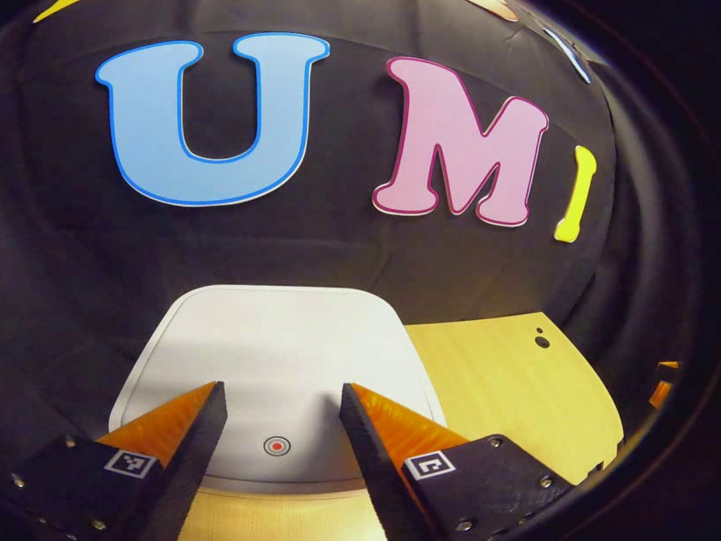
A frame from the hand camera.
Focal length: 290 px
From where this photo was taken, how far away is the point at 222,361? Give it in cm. Depth: 17.2 centimeters.
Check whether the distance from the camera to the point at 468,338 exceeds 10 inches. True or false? True
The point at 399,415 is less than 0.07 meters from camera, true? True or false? False
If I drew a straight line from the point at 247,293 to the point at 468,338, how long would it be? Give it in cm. It comes to 63.2 centimeters.
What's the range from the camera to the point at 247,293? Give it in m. It's 0.247 meters away.
